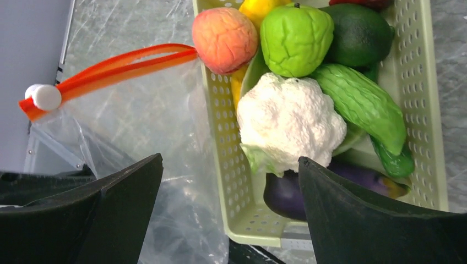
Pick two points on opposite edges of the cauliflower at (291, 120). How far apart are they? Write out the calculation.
Physical span ≈ 9.4 cm
Opposite edges: (240, 132), (335, 111)
Span in pixels = √((335 - 240)² + (132 - 111)²) = 97 px
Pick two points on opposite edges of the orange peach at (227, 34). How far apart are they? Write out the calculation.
Physical span ≈ 6.0 cm
Opposite edges: (199, 55), (249, 19)
Span in pixels = √((249 - 199)² + (55 - 19)²) = 62 px
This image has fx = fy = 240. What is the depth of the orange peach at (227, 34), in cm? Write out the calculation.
Depth = focal length · physical span / span in pixels = 240 · 6.0 / 62 = 23.2 cm
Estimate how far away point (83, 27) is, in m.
0.449
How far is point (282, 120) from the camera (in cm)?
20.5
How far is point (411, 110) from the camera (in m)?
0.233
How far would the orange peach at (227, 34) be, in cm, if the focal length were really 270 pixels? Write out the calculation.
Depth = focal length · physical span / span in pixels = 270 · 6.0 / 62 = 26.1 cm
